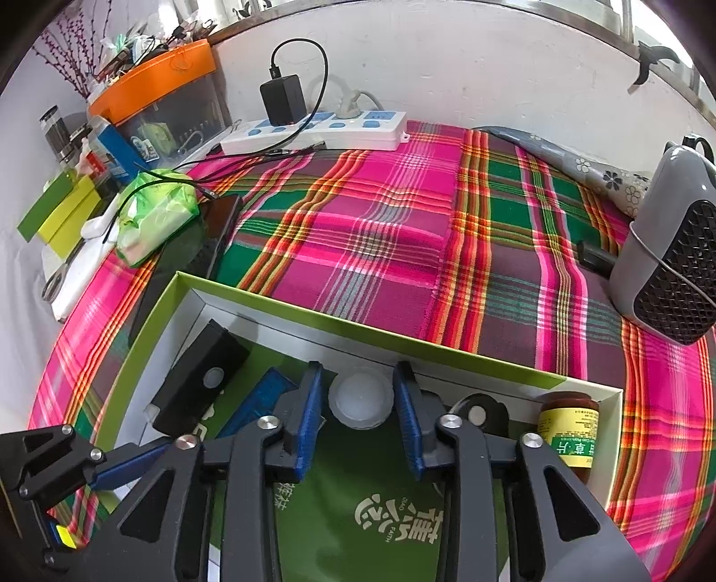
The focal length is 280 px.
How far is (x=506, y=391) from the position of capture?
108 millimetres

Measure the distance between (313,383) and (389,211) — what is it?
151 millimetres

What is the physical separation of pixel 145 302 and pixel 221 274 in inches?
2.98

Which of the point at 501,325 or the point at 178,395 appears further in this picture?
the point at 501,325

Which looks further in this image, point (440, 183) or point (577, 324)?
point (440, 183)

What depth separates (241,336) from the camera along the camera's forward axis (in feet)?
0.487

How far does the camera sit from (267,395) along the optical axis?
115mm

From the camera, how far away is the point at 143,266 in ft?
0.712

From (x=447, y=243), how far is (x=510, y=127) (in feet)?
0.875

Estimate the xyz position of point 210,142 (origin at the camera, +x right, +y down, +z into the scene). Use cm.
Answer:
(-27.5, -30.1, 40.7)

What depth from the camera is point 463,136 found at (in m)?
0.281

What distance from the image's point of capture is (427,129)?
0.298 meters

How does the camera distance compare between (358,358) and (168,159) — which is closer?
(358,358)

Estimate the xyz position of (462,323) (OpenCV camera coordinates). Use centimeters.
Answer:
(6.0, 1.3, 14.7)

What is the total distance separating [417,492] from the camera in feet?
0.323

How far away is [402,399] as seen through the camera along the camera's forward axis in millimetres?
95

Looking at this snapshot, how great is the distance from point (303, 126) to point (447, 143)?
170 mm
